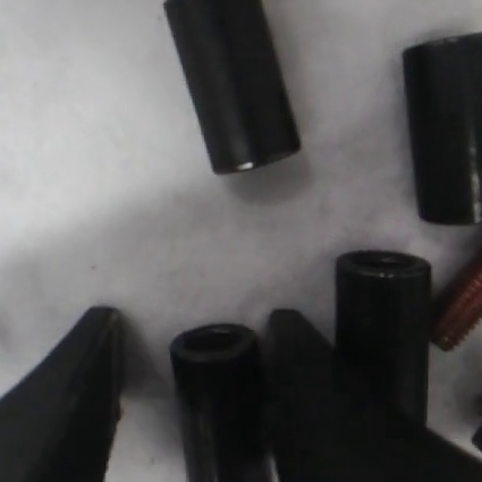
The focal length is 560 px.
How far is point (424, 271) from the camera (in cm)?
9.9
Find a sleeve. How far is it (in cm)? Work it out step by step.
Pixel: (214, 404)
Endpoints: (181, 415), (264, 406)
Apparent size = sqrt((264 - 181)**2 + (415 - 406)**2) = 83 px
Physical size ~ 1.6 cm
Depth = focal length * physical size / apparent size = 560 * 1.6 / 83 = 10.8 cm
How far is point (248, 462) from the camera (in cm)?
10.3
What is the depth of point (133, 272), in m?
0.112
